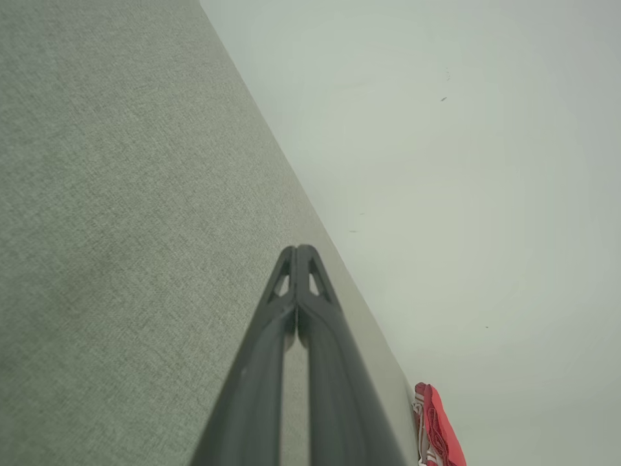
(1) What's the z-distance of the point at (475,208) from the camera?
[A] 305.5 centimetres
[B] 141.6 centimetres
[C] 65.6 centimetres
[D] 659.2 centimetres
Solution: [C]
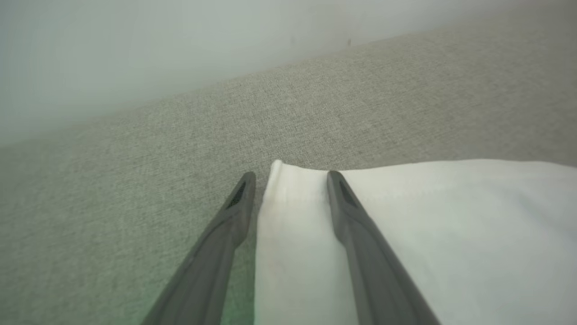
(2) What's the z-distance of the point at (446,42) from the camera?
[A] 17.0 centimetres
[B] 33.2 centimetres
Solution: [A]
